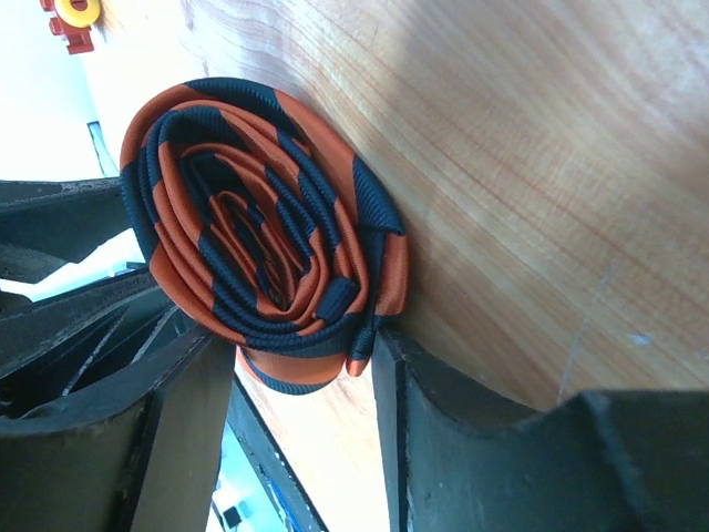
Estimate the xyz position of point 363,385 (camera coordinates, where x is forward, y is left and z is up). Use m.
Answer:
(0.184, -0.003, -0.046)

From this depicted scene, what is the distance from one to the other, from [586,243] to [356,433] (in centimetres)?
15.3

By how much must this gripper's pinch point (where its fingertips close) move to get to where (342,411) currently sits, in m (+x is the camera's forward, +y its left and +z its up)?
(0.066, -0.011, -0.048)

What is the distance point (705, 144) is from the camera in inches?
2.57

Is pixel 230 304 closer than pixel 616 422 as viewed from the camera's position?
No

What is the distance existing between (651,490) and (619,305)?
5.9 centimetres

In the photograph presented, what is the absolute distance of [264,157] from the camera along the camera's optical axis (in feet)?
0.43

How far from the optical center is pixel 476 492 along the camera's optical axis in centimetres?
5.8

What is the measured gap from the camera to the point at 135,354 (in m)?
0.18

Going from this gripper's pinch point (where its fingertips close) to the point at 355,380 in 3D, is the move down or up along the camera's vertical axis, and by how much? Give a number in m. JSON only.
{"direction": "down", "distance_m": 0.028}

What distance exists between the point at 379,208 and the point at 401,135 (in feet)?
0.06

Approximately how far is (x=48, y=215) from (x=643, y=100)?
0.17 meters

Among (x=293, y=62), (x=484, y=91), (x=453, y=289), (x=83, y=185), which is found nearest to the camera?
(x=484, y=91)

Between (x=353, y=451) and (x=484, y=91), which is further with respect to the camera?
(x=353, y=451)

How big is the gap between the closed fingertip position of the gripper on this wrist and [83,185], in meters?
0.09

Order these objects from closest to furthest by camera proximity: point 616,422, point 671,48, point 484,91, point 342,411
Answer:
point 616,422, point 671,48, point 484,91, point 342,411

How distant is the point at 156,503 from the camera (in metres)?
0.08

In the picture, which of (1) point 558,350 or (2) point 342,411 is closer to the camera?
(1) point 558,350

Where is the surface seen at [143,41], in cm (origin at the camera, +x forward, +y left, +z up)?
(26.0, 12.0, 12.7)

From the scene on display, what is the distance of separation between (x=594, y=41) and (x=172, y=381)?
0.297 ft

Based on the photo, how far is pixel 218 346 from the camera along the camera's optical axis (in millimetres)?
124

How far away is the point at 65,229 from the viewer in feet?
0.56

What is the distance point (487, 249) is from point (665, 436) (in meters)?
0.07

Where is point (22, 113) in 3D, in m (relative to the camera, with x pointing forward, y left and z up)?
(0.536, 0.397, 0.182)

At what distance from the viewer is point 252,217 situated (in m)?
0.13

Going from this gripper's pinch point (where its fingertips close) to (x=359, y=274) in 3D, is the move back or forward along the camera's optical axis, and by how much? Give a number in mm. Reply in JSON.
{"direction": "back", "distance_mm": 26}

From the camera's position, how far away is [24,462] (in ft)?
0.15
